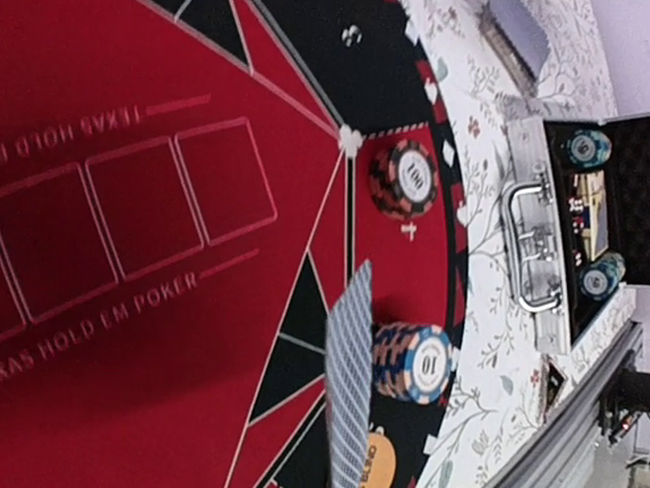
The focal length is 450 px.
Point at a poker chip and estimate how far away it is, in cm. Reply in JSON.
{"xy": [404, 172], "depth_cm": 22.0}
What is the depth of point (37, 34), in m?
0.121
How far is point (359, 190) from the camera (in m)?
0.224
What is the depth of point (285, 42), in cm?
19.1
